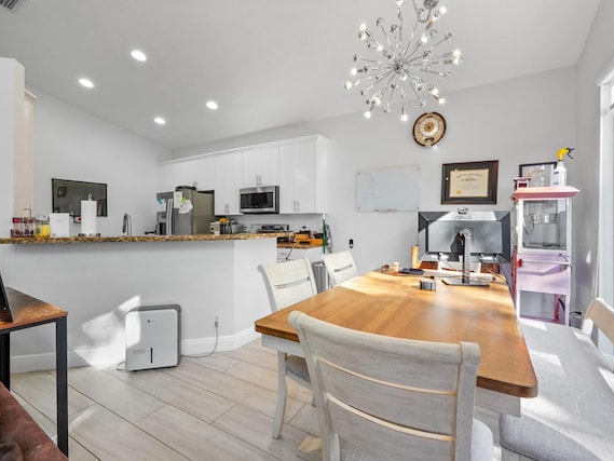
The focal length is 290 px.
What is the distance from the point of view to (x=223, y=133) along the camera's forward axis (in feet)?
16.1

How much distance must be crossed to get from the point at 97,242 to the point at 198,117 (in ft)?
9.46

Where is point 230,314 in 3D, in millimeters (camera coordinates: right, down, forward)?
(-683, 747, 2586)

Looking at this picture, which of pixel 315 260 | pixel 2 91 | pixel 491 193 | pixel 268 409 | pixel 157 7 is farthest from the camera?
pixel 315 260

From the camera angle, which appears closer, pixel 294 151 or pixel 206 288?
pixel 206 288

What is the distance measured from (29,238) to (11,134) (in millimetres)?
808

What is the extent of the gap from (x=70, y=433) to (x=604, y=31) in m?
4.22

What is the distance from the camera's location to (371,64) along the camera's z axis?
289 centimetres

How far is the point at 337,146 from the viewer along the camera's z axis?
410cm

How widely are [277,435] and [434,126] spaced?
3.38m

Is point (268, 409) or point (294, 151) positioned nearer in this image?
point (268, 409)

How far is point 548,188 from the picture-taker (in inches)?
93.5

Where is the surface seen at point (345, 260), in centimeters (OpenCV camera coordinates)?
(29, 23, 222)

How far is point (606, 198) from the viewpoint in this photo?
7.09ft

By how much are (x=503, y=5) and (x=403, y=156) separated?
1.62m

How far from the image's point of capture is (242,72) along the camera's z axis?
333cm

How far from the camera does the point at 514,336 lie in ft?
3.22

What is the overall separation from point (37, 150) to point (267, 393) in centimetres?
478

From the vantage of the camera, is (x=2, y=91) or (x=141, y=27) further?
(x=141, y=27)

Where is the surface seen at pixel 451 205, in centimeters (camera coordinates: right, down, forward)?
(165, -28, 339)

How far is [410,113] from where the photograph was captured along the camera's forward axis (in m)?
3.58

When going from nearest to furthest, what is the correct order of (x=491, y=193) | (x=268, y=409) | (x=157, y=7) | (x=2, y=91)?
(x=268, y=409)
(x=2, y=91)
(x=157, y=7)
(x=491, y=193)

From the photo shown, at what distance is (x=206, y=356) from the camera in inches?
96.5
